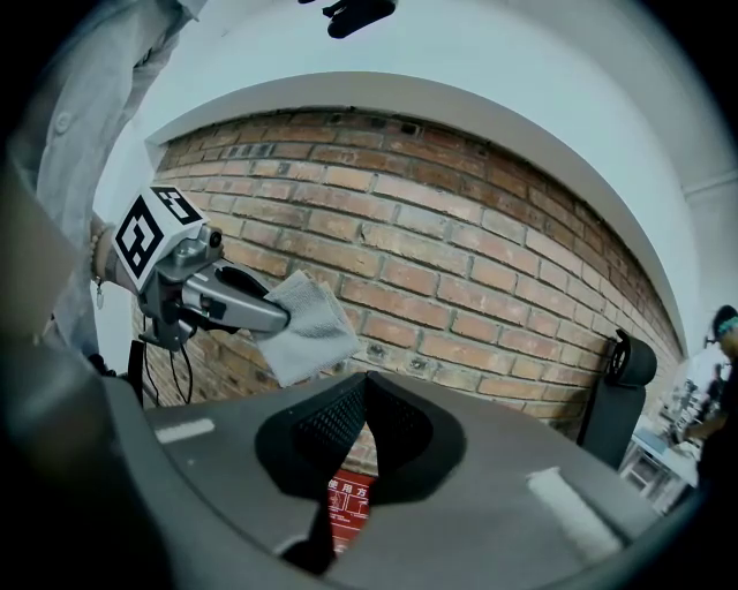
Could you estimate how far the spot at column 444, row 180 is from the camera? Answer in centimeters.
32.8
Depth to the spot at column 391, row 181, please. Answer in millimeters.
340
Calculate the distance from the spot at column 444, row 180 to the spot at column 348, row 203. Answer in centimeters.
21.7
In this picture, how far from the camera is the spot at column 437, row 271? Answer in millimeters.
344
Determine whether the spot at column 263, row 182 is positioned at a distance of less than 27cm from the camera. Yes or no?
no
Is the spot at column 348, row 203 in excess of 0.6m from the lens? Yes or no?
no
